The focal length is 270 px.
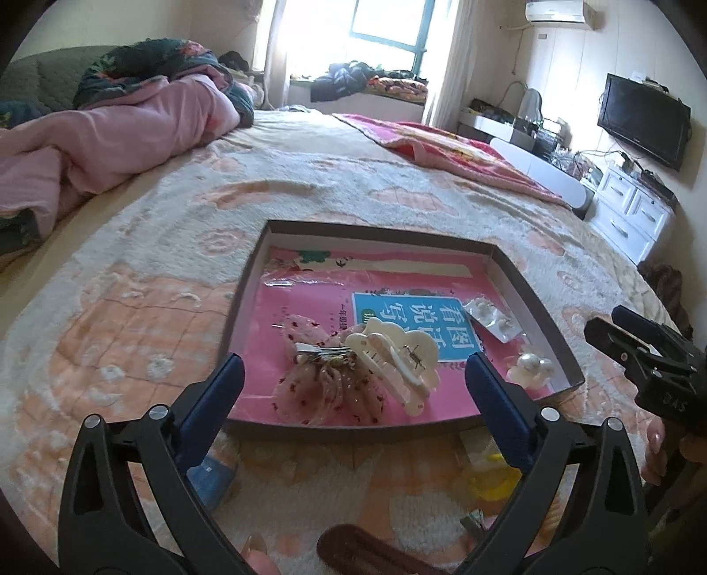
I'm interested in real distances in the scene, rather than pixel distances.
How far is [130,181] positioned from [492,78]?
3313 mm

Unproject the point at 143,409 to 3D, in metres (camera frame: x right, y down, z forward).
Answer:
(-0.151, 0.093, 0.137)

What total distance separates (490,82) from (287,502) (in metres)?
3.442

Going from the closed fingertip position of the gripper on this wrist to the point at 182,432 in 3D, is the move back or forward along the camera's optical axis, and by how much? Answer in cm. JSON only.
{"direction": "back", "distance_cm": 7.2}

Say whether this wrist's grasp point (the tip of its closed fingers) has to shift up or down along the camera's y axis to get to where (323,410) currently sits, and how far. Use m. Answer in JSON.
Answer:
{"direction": "down", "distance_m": 0.045}

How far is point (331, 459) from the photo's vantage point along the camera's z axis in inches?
5.73

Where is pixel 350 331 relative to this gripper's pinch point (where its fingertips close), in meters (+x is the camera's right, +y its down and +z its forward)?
(-0.001, 0.002, 0.065)

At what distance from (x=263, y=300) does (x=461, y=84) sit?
3.031m

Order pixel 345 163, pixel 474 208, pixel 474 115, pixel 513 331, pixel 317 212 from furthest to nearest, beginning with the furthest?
pixel 474 115 → pixel 345 163 → pixel 474 208 → pixel 317 212 → pixel 513 331

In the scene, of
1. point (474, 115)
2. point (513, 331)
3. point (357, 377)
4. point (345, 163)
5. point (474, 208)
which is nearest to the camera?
point (357, 377)

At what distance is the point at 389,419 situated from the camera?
0.167 m

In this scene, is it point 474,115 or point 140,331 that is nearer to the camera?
point 140,331

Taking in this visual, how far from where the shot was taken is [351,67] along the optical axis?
2.099 meters

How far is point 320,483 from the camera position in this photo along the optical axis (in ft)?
0.432

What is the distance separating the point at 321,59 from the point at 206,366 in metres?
3.130

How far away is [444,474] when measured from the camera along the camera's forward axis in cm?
14.2

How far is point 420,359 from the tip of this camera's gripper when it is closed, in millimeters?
60

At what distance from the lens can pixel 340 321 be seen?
238 mm

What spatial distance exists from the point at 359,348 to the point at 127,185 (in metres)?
0.583

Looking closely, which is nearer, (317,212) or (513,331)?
(513,331)

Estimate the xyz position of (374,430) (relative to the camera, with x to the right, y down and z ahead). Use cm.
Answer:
(1.2, 8.2, 13.5)

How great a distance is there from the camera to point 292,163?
55.4 centimetres

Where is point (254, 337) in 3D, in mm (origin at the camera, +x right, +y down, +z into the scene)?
(-81, 46, 211)

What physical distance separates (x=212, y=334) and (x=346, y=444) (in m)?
0.141

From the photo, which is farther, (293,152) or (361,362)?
(293,152)

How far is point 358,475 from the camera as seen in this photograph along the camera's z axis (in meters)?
0.139

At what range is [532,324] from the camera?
25.5 centimetres
